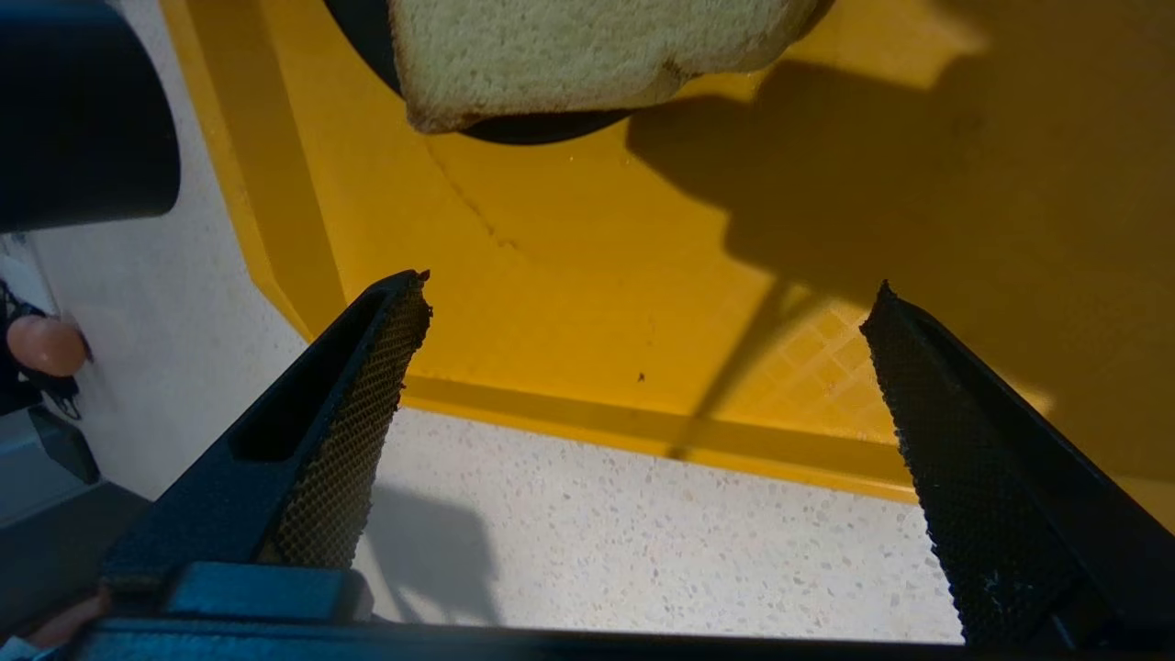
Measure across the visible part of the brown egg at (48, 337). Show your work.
Actual span: about 4.9 cm
Endpoints: (38, 370), (55, 318)
Span in pixels = sqrt((55 - 38)^2 + (370 - 318)^2) = 55 px
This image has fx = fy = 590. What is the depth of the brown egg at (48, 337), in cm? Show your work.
Distance from the camera = focal length * actual span / span in pixels = 590 * 4.9 / 55 = 52.6 cm
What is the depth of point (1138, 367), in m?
0.132
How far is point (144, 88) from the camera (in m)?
0.333
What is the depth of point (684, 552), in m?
0.227
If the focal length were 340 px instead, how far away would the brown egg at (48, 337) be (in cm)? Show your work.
Distance from the camera = focal length * actual span / span in pixels = 340 * 4.9 / 55 = 30.3 cm
